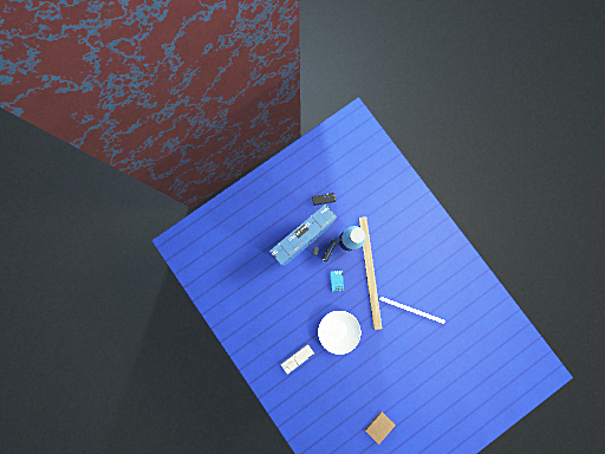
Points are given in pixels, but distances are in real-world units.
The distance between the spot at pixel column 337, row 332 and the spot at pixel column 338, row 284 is 4.7 inches.
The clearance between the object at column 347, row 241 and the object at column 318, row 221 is 1.2 inches.
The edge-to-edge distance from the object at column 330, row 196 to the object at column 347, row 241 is 3.1 inches.
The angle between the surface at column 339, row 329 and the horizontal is 1°.
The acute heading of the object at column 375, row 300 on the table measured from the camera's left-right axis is 83°.
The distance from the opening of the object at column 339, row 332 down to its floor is 1.3 inches.
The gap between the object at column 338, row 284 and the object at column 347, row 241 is 2.0 inches.
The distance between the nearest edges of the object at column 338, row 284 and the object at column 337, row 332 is 1.9 inches.
